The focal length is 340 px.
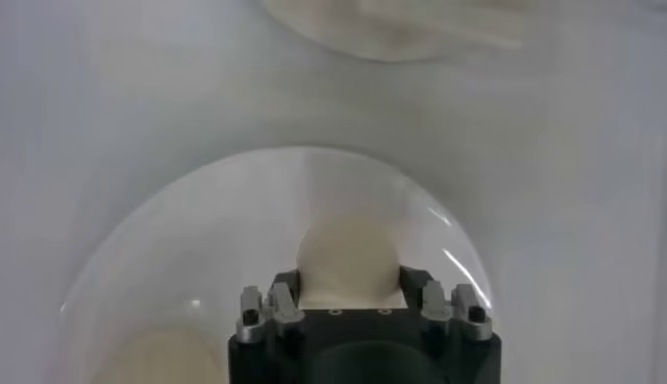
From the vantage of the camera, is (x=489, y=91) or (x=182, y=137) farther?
(x=489, y=91)

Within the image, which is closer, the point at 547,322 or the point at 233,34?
the point at 233,34

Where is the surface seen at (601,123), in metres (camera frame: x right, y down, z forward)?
(0.256, -0.072, 0.327)

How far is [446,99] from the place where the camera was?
0.949ft

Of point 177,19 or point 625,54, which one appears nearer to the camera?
point 177,19

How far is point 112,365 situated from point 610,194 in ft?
1.45

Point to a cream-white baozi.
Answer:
[347, 261]

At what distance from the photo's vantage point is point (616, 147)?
1.086 ft

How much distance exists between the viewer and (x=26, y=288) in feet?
0.72

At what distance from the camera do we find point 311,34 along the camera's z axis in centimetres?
26.0

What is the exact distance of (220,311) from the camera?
0.795 ft

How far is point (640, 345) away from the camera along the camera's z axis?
13.42 inches

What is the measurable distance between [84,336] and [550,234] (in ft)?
1.23

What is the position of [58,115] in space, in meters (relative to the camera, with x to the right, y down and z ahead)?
(-0.183, -0.055, 0.224)

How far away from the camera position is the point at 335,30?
0.26m

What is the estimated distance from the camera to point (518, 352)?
1.008ft

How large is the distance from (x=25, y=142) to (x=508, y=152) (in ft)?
1.19

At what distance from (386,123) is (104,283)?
226 mm
